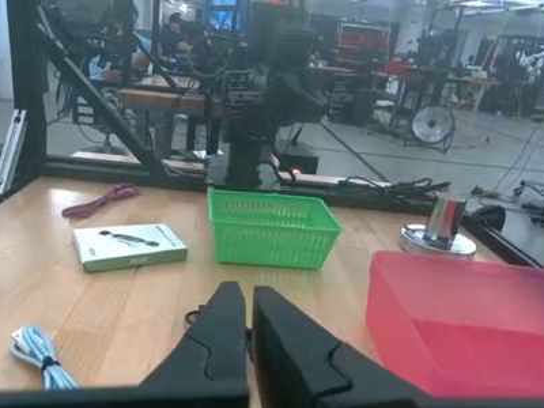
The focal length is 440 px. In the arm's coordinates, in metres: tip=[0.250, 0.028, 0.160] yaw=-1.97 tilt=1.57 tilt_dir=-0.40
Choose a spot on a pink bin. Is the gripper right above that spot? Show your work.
Pink bin: at (491, 331)
Spot straight below the gripper: below the picture
Offset right in the picture ≈ 0.280 m
Offset up in the picture ≈ 0.278 m
Picture right, in the arm's axes = (cos(yaw), sin(yaw)) = (cos(-1.97), sin(-1.97)) = (-0.389, -0.921)
Picture up, in the arm's axes = (-sin(yaw), cos(yaw)) = (0.921, -0.389)
Move = offset right * picture right + offset up * picture up = 0.280 * (-0.389, -0.921) + 0.278 * (0.921, -0.389) = (0.147, -0.366) m
New position = tip + move = (0.250, 0.028) + (0.147, -0.366) = (0.397, -0.338) m
Distance to move = sqrt(0.147^2 + (-0.366)^2) = 0.394 m
Lined up (within 0.02 m)? 0.394 >= 0.02, so no
